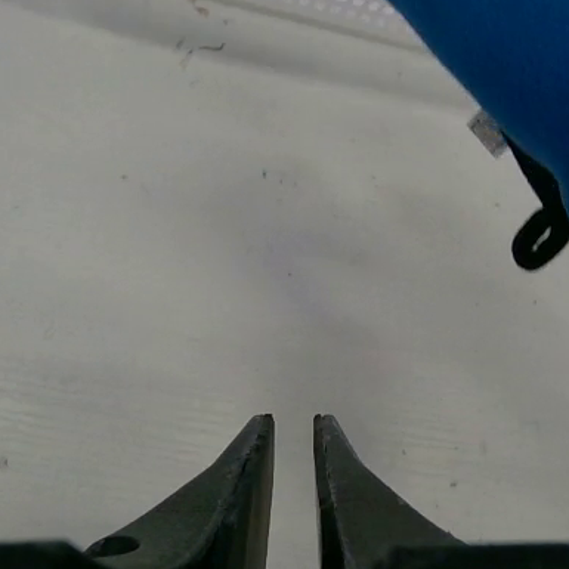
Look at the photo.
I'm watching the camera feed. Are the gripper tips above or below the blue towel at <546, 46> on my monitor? below
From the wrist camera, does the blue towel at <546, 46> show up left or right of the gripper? right
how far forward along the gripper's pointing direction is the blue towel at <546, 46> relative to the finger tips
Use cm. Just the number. 9.8
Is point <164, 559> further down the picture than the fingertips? yes
